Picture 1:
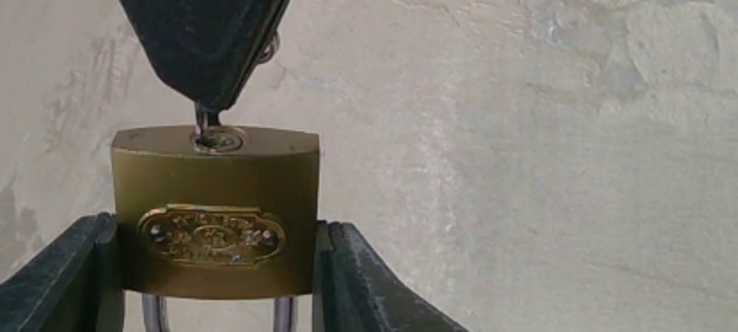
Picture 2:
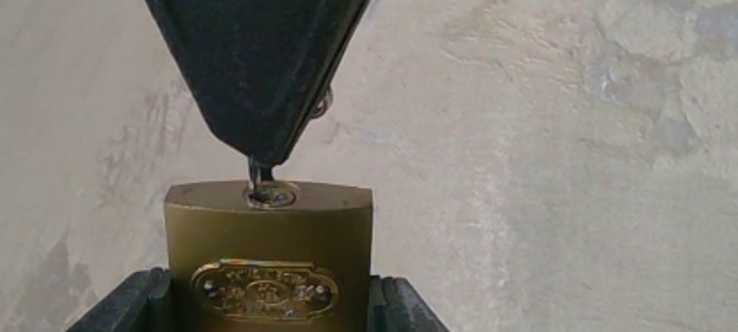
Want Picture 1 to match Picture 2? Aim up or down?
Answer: up
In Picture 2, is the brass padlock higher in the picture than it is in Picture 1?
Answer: no
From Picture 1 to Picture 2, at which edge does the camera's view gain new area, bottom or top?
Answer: top
